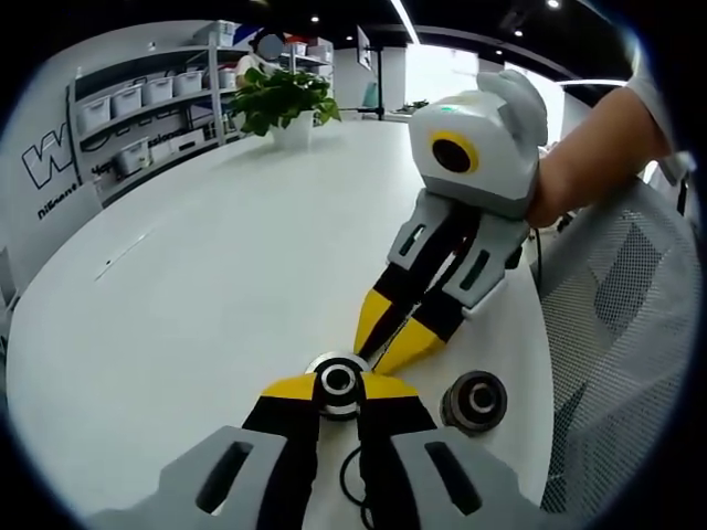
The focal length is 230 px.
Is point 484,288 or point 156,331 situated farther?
point 156,331

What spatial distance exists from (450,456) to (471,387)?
0.09 m

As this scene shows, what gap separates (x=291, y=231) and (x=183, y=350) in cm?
18.4

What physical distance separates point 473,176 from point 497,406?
0.14 metres

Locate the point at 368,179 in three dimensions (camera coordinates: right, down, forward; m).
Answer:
(0.036, -0.168, 0.416)

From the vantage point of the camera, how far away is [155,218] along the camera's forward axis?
1.160ft

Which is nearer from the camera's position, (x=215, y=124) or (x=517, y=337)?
(x=517, y=337)

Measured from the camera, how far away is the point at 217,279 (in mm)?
213

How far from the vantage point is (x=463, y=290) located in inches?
4.62

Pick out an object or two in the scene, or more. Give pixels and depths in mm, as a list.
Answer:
- wheel [337, 378]: 124 mm

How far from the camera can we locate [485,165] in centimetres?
9.5

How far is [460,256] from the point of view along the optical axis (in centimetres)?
13.3

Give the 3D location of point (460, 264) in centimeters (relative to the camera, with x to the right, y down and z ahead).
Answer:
(6.7, -0.3, 13.0)

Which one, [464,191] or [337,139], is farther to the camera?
[337,139]

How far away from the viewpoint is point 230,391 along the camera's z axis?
130 mm

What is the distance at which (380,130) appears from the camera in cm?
99.9

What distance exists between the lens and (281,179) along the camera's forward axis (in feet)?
1.43

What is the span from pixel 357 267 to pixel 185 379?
0.18 metres
